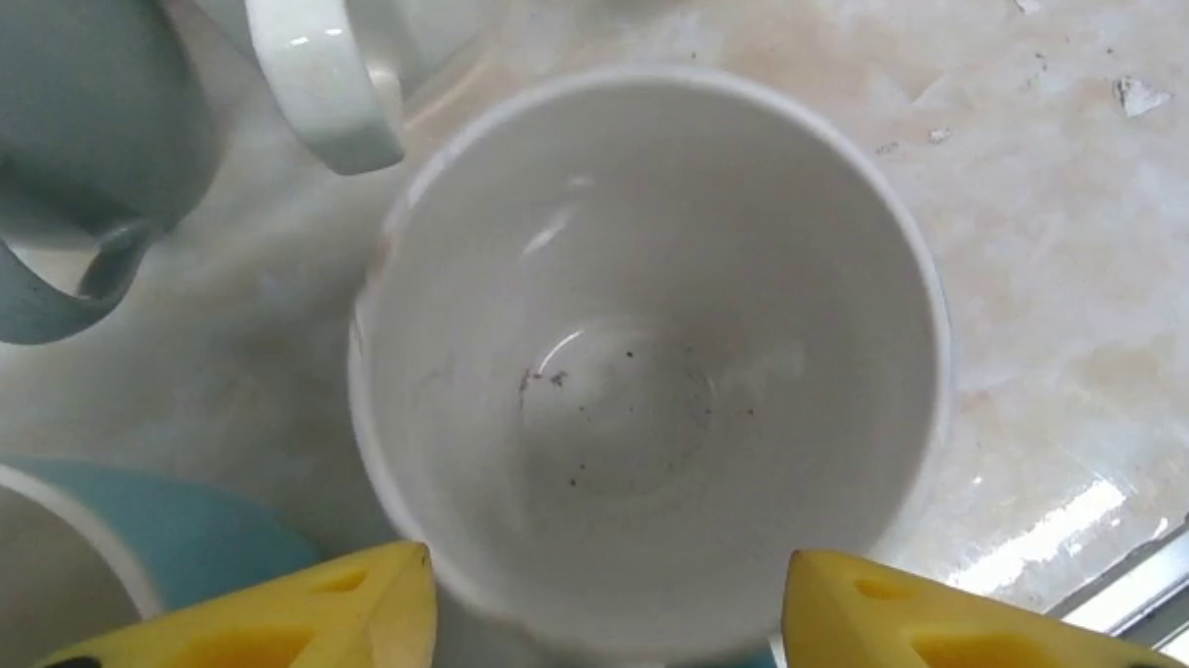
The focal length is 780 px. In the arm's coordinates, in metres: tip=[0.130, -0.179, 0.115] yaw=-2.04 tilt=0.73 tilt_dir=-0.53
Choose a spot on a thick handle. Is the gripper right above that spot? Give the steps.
Thick handle: pixel (344, 109)
Spot straight below the gripper: (602, 573)
Offset right in the image ≈ -0.043 m
Offset up in the image ≈ 0.071 m
Image right, in the arm's axes = (cos(yaw), sin(yaw)) = (cos(-2.04), sin(-2.04)) = (-0.452, -0.892)
Image up, in the arm's axes = (-sin(yaw), cos(yaw)) = (0.892, -0.452)
Move = offset right × image right + offset up × image up = -0.043 × (-0.452, -0.892) + 0.071 × (0.892, -0.452) = (0.083, 0.006) m
Target = tip + move = (0.130, -0.179) + (0.083, 0.006) = (0.213, -0.173) m
Distance to move = √(0.083² + 0.006²) = 0.083 m
Lined up (within 0.02 m)? 0.083 ≥ 0.02, so no
